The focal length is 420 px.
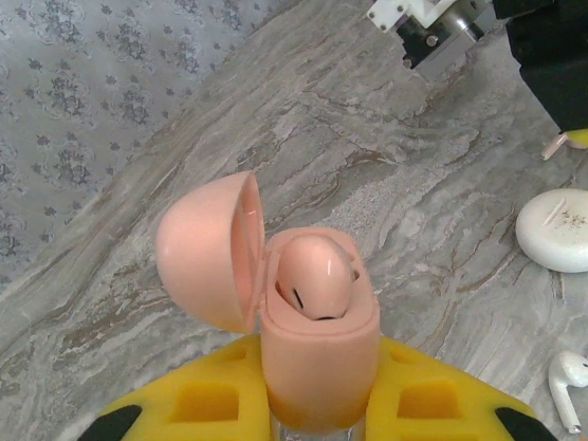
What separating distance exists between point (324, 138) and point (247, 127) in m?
0.12

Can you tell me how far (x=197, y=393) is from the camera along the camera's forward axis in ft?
0.23

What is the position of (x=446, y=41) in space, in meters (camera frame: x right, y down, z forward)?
(0.081, -0.094, 0.213)

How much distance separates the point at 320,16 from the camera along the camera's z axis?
58.4 centimetres

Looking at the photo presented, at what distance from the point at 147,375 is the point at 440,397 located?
0.897 feet

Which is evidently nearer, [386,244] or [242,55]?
[386,244]

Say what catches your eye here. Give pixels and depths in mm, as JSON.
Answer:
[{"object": "pink earbud", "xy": [310, 272], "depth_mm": 67}, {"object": "pink charging case", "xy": [319, 356], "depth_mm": 62}]

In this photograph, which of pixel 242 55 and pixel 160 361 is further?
pixel 242 55

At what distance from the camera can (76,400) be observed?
0.31 metres

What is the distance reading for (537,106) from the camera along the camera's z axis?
0.960ft

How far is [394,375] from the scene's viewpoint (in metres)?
0.07

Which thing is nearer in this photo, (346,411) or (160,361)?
(346,411)

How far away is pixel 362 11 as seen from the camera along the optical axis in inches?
21.11

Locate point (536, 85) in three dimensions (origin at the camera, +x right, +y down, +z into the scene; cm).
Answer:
(11.0, -6.1, 18.0)

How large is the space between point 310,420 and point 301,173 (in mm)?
308

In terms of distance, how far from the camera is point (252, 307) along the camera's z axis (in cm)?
7.4

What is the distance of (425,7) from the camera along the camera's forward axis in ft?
0.68
